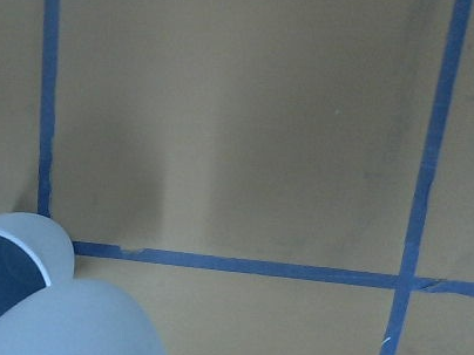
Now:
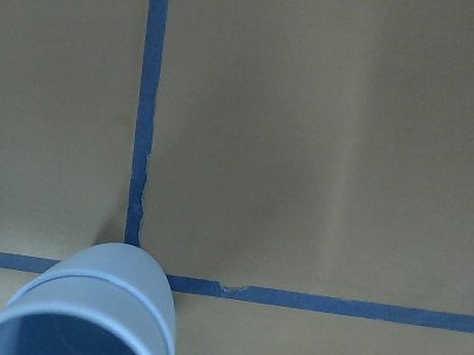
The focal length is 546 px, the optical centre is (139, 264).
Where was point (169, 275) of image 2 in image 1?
[75, 242]
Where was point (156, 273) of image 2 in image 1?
[63, 241]
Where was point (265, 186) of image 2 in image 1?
[152, 162]
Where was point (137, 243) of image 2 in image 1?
[48, 213]
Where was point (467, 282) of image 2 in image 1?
[325, 239]
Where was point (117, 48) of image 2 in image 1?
[21, 47]
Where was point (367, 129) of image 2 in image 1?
[232, 111]
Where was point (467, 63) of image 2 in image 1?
[309, 53]
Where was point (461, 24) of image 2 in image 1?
[301, 20]
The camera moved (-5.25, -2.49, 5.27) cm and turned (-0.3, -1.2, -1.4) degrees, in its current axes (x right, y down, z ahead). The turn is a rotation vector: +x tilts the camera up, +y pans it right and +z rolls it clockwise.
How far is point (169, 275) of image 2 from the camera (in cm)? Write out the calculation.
In image 1: (75, 242)
Lens distortion: small
Corrected for the turn = (75, 242) rotated by (0.3, 1.2, 1.4) degrees = (87, 238)
Shift in x = 87 − 169 = -82 px
Pixels from centre = 87 − 139 = -52 px
Depth = (focal length × move right − pixels from centre × move ahead) ÷ shift = (546 × (-5.25) − (-52) × 5.27) ÷ (-82) = (-2866.5 − (-274.04)) ÷ (-82) = -2592.46 ÷ (-82) = 31.6 cm
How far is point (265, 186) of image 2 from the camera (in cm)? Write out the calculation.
In image 1: (152, 162)
Lens distortion: small
Corrected for the turn = (152, 162) rotated by (0.3, 1.2, 1.4) degrees = (166, 159)
Shift in x = 166 − 265 = -99 px
Pixels from centre = 166 − 139 = 27 px
Depth = (focal length × move right − pixels from centre × move ahead) ÷ shift = (546 × (-5.25) − 27 × 5.27) ÷ (-99) = (-2866.5 − 142.29) ÷ (-99) = -3008.79 ÷ (-99) = 30.4 cm
